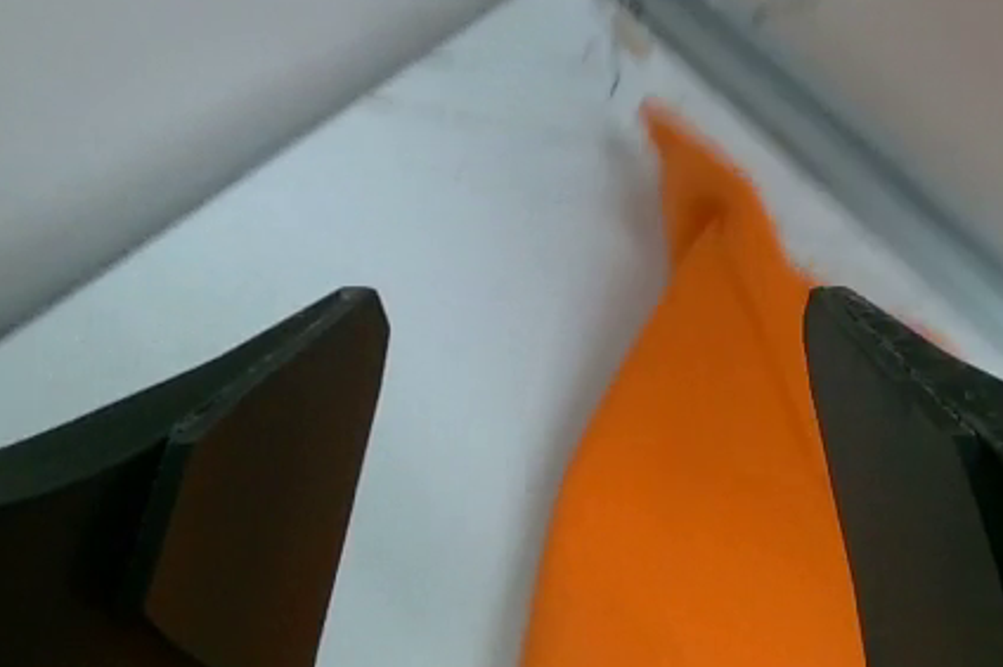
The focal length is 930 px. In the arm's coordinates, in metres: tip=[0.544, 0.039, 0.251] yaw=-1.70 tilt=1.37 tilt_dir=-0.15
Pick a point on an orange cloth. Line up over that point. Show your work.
Orange cloth: at (696, 630)
Where the gripper would land: (549, 526)
Error right in the picture ≈ 0.054 m
Error up in the picture ≈ -0.037 m
Picture right, in the arm's axes = (cos(yaw), sin(yaw)) = (cos(-1.70), sin(-1.70)) = (-0.129, -0.992)
Picture up, in the arm's axes = (-sin(yaw), cos(yaw)) = (0.992, -0.129)
Move = error right × picture right + error up × picture up = 0.054 × (-0.129, -0.992) + (-0.037) × (0.992, -0.129) = (-0.044, -0.049) m
Target = tip + move = (0.544, 0.039) + (-0.044, -0.049) = (0.500, -0.010) m
Distance to move = √((-0.044)² + (-0.049)²) = 0.066 m
Lined up already (within 0.02 m)? 0.066 ≥ 0.02, so no
